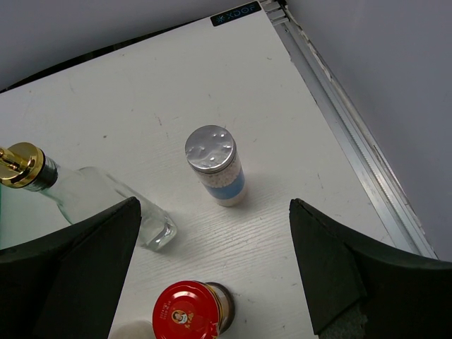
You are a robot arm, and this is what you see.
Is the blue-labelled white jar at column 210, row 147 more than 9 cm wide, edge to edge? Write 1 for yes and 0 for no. 0
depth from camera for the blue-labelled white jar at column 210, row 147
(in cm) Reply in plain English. It's 30.9 cm away.
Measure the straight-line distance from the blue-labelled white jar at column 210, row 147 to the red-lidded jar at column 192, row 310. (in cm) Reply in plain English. About 16.6 cm.
